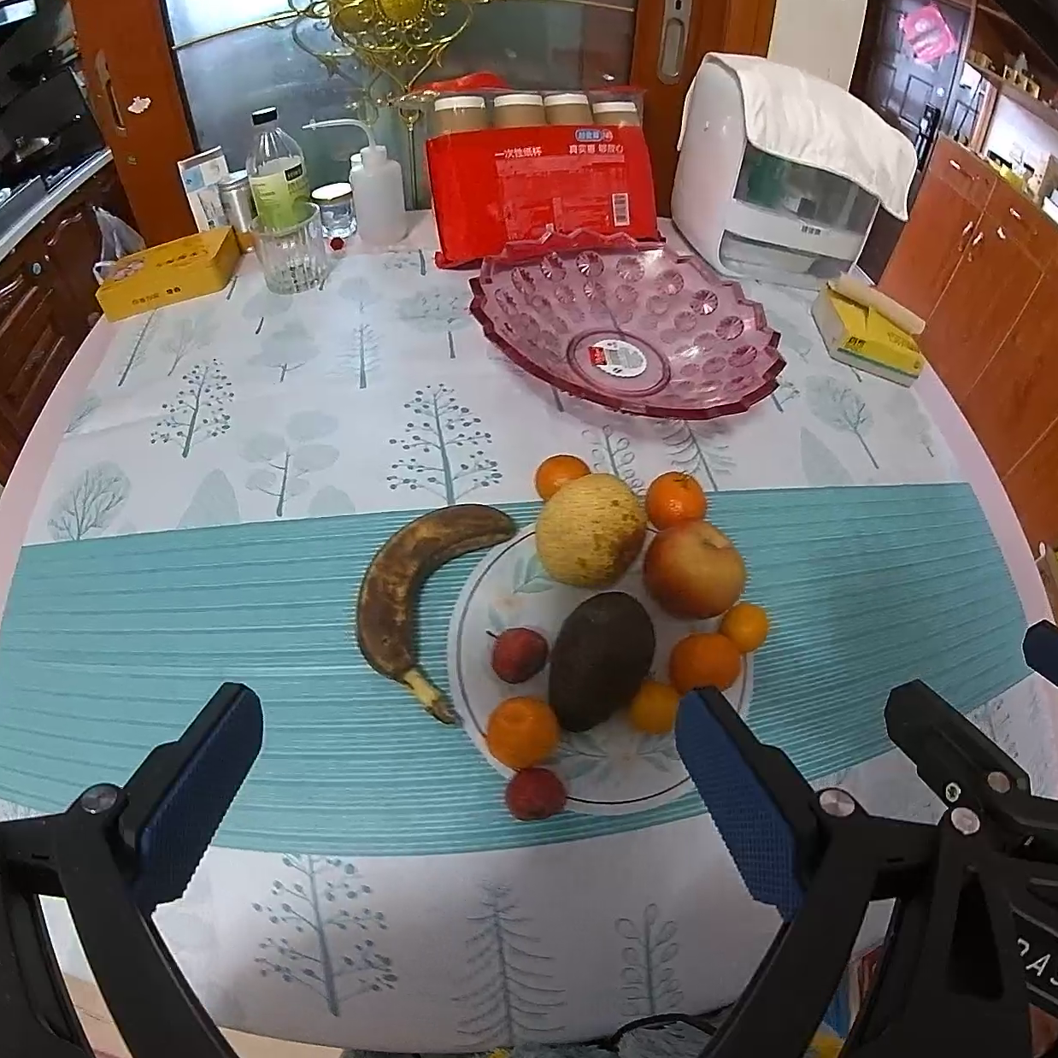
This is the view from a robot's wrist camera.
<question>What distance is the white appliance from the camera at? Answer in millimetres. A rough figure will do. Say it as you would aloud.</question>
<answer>Four hundred four millimetres.</answer>
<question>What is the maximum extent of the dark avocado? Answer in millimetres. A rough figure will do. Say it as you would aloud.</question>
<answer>Eighty-two millimetres.</answer>
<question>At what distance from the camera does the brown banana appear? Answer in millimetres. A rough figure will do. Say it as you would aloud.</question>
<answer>Three hundred thirty-five millimetres.</answer>
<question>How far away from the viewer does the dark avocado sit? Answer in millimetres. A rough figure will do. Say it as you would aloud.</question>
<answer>Two hundred seventy-five millimetres.</answer>
